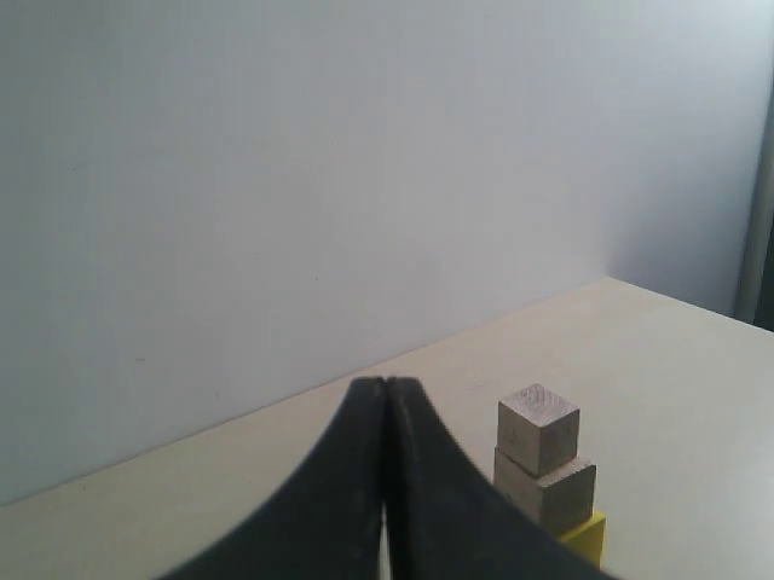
check: width of the small wood cube seen at 538,425 < 8 centimetres? yes
Need depth of the yellow cube seen at 584,538 from the camera. roughly 42.4 centimetres
I'd like to know the distance between the yellow cube seen at 584,538 and the small wood cube seen at 538,425. roughly 10.5 centimetres
